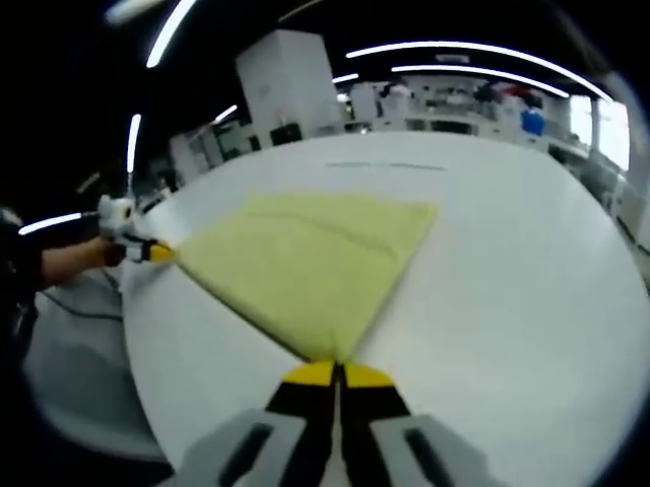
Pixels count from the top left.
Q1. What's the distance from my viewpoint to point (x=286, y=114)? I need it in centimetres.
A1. The estimated depth of point (x=286, y=114) from the camera is 234.6 cm.

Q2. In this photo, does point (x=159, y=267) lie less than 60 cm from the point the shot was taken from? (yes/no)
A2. yes

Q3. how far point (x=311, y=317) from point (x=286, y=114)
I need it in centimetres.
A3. The distance separating point (x=311, y=317) and point (x=286, y=114) is roughly 305.6 cm.

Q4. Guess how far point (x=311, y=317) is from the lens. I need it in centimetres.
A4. Point (x=311, y=317) sits 14.1 cm from the camera.

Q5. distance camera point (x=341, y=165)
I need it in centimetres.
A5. The camera sees point (x=341, y=165) at a depth of 48.5 cm.

